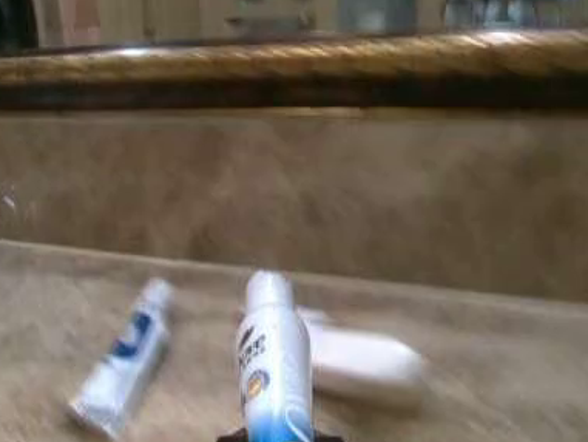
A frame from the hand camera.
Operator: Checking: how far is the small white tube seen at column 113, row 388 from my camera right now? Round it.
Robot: 16 in
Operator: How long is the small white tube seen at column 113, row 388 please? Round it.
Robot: 5 in
